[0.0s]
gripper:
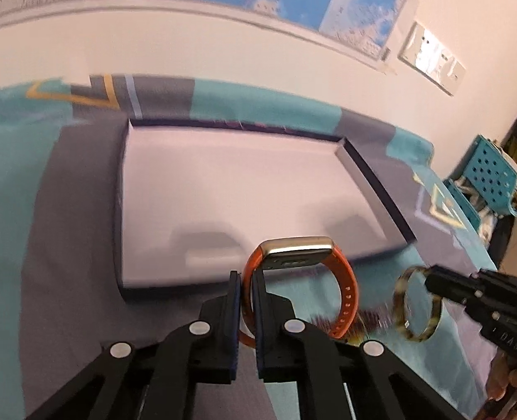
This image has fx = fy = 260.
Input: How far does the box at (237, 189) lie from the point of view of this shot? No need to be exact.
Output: The camera's distance to the box at (237, 189) comes out to 25 centimetres.
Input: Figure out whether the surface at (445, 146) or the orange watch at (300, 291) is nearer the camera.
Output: Of the two, the orange watch at (300, 291) and the surface at (445, 146), the one nearest the camera is the orange watch at (300, 291).
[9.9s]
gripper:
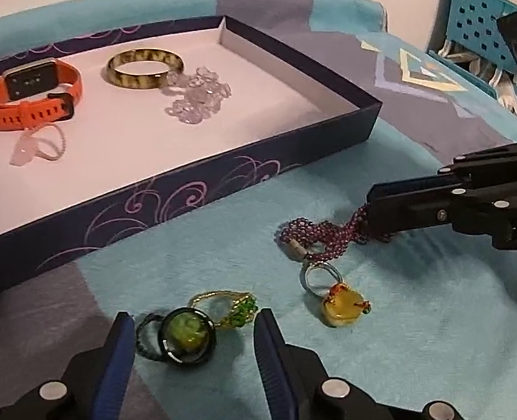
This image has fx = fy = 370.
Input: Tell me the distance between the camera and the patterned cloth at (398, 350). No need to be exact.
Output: By my estimate, the patterned cloth at (398, 350) is 14 centimetres from the camera.
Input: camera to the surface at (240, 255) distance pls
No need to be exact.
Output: The camera sees the surface at (240, 255) at a depth of 16 centimetres.
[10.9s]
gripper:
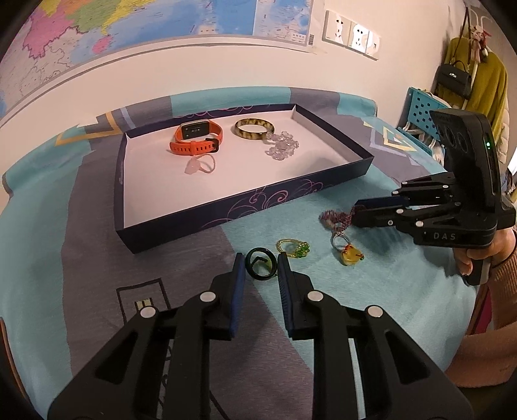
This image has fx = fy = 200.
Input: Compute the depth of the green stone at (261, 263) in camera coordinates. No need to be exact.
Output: In camera coordinates, the green stone at (261, 263) has a depth of 15 centimetres.
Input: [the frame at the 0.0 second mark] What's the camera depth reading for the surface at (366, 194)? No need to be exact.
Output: The z-distance from the camera to the surface at (366, 194) is 33 centimetres.
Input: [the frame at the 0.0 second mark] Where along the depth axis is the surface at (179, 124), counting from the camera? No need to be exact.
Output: In camera coordinates, the surface at (179, 124) has a depth of 26 centimetres.
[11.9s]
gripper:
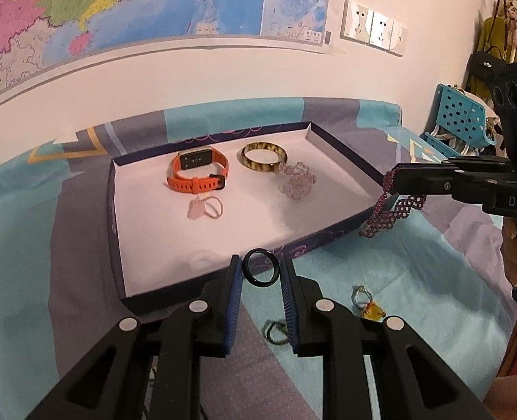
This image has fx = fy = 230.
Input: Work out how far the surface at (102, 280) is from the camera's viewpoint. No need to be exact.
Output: The surface at (102, 280) has a depth from the camera of 16 centimetres.
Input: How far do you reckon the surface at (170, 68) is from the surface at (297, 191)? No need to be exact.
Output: Between the surface at (170, 68) and the surface at (297, 191), the distance is 26 centimetres.
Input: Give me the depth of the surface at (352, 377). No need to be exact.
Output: The camera's distance to the surface at (352, 377) comes out to 5 centimetres.
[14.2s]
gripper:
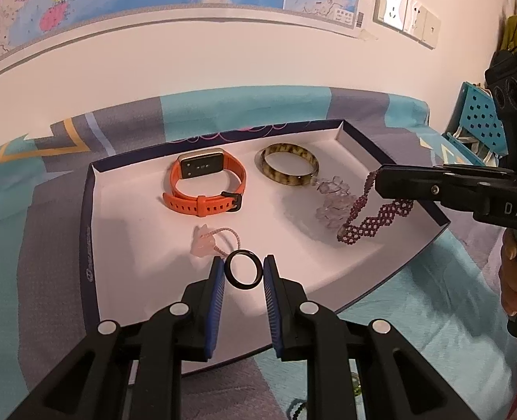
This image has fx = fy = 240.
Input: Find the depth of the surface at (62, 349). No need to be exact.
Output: The distance between the lens and the surface at (62, 349) is 10 centimetres.
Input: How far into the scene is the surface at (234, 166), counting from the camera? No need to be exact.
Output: In this image, the depth of the surface at (234, 166) is roughly 21 centimetres.
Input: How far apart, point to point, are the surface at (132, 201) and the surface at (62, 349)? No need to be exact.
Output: The straight-line distance between the surface at (132, 201) and the surface at (62, 349) is 14 centimetres.
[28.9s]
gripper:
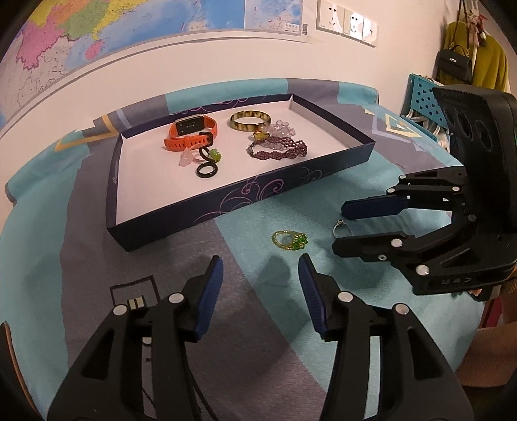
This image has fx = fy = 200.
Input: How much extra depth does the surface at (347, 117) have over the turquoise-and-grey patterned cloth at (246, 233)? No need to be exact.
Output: The camera's distance to the surface at (347, 117) is greater than its distance to the turquoise-and-grey patterned cloth at (246, 233) by 17 centimetres.
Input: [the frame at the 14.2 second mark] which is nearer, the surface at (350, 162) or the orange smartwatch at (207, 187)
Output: Of the surface at (350, 162) and the orange smartwatch at (207, 187), the shallower in depth is the orange smartwatch at (207, 187).
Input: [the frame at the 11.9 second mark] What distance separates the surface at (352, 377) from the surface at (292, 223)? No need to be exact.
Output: The 3D distance between the surface at (352, 377) and the surface at (292, 223) comes to 19 centimetres.
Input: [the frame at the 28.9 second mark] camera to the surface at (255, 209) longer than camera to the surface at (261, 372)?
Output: yes
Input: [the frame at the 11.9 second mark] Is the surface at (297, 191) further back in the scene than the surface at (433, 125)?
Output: no
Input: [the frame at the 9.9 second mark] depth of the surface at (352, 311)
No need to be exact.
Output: Relative to the camera, the surface at (352, 311) sits at a depth of 14 centimetres.
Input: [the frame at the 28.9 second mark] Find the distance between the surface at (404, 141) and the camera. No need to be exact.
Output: Seen from the camera, the surface at (404, 141) lies at a depth of 30 centimetres.
